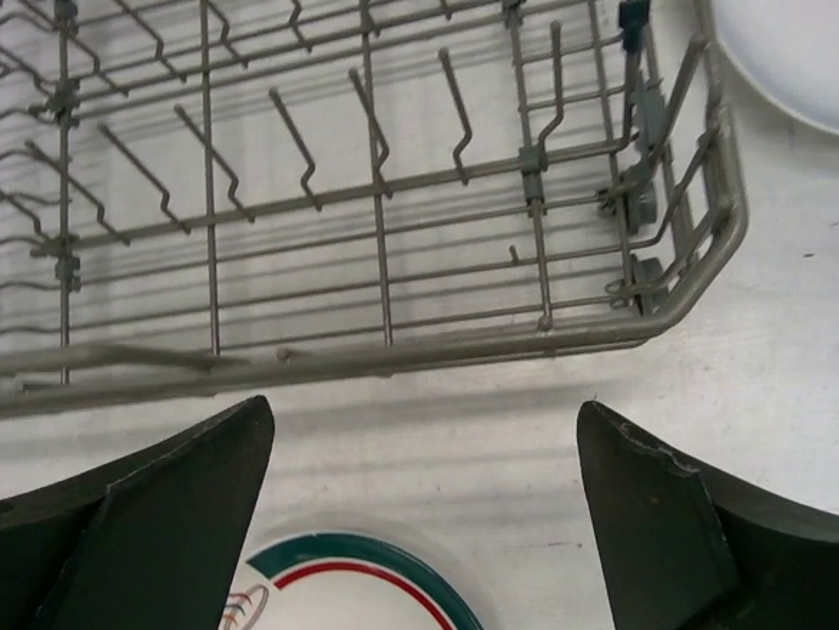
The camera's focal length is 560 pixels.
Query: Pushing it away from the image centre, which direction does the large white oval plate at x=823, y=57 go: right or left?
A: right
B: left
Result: A
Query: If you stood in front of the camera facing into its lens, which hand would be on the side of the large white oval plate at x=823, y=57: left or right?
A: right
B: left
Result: B
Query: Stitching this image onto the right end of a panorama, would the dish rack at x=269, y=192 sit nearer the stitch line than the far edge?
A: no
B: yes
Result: B
